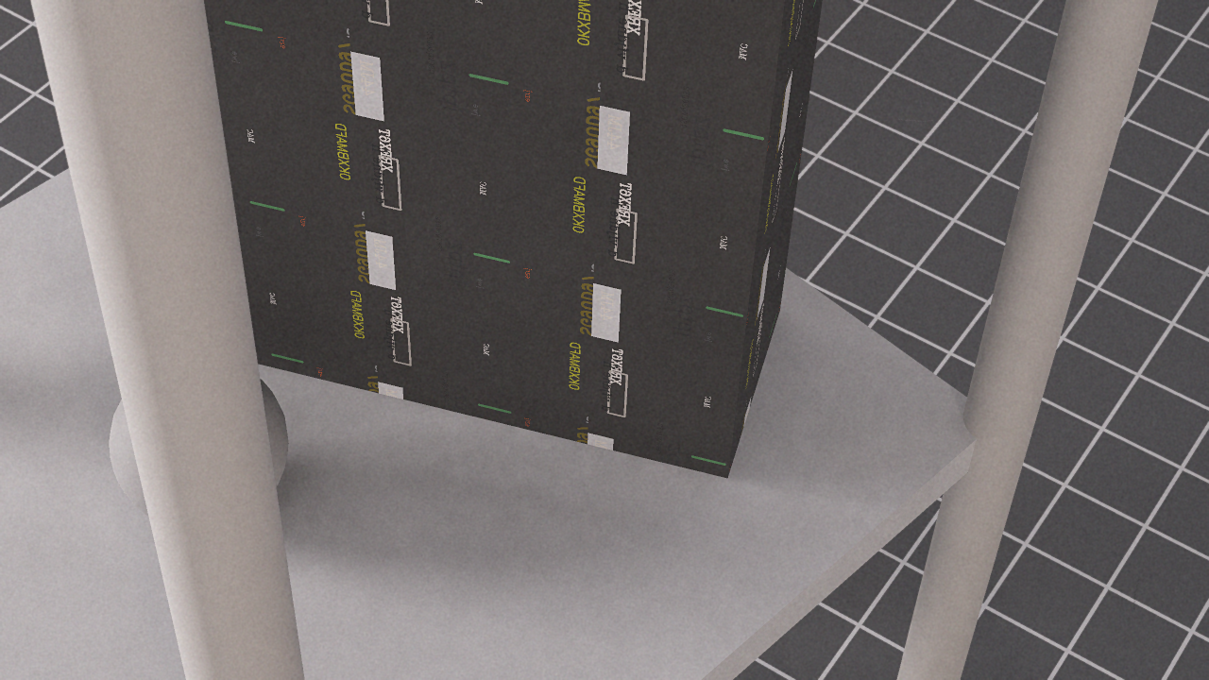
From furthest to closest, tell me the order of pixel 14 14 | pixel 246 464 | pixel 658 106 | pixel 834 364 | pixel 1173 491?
pixel 14 14, pixel 1173 491, pixel 834 364, pixel 658 106, pixel 246 464

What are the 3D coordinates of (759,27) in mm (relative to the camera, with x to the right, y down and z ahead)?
(31, -63, 428)

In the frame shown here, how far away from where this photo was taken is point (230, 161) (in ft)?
1.651

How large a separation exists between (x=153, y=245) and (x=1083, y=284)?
0.841 m

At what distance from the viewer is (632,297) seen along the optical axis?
0.499 m

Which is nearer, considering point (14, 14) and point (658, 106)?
point (658, 106)

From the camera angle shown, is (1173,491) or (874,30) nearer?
(1173,491)

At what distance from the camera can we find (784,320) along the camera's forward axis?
1.891 feet

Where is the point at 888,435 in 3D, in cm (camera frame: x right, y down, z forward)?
(7.4, 2.5, 55.1)

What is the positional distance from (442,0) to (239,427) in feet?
0.602

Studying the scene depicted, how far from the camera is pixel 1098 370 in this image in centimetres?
100.6

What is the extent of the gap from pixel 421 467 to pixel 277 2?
135mm

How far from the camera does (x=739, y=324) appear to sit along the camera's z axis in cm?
49.5

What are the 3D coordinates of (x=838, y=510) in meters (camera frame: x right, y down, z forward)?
(0.059, 0.043, 0.535)

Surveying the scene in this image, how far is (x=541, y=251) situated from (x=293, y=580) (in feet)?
0.335

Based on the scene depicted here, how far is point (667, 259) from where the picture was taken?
486 mm

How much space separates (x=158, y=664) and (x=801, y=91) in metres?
0.202

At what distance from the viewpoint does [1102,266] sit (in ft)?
3.446

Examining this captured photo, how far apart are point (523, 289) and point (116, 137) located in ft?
0.892

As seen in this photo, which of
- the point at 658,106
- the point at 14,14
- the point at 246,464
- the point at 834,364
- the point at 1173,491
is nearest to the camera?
the point at 246,464

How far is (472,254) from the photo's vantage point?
0.503 m

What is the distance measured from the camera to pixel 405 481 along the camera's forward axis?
0.537 m

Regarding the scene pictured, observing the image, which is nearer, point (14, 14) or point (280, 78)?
point (280, 78)
